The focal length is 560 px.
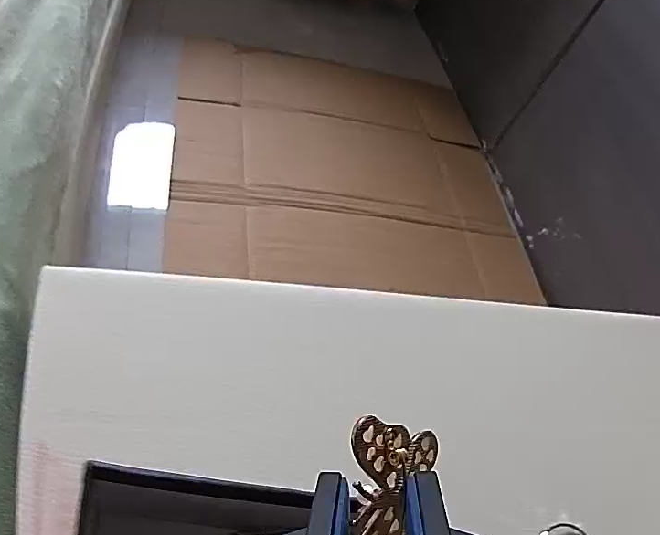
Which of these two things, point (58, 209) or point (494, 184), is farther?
point (494, 184)

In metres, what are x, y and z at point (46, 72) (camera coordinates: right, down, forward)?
(-0.197, -0.140, 0.340)

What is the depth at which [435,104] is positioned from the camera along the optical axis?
1.316 m

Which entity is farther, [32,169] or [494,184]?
[494,184]

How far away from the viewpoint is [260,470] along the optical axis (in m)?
0.220

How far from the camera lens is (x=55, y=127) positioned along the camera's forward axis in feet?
1.089

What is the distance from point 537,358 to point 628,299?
2.066 feet

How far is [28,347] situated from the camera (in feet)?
0.779

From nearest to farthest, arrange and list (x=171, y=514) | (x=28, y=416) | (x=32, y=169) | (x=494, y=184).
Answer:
(x=171, y=514)
(x=28, y=416)
(x=32, y=169)
(x=494, y=184)

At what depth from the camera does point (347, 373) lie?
26.3 centimetres

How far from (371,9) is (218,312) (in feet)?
4.978

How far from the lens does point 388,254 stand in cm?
95.5

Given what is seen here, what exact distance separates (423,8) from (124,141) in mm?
1070

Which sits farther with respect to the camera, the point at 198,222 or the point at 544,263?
the point at 544,263

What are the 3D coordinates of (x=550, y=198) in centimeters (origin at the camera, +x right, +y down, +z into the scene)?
(42.5, -14.3, 103.2)

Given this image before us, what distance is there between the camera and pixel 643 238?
2.650 feet

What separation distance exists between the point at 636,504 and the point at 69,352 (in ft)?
1.018

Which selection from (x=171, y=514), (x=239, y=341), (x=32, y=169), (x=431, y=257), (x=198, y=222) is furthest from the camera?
(x=431, y=257)

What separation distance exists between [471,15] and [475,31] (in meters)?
0.057

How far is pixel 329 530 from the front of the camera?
0.090 metres

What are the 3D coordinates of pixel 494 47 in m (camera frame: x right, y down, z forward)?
(0.378, -0.536, 1.235)

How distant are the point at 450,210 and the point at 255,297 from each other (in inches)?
33.96

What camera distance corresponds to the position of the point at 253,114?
1076mm
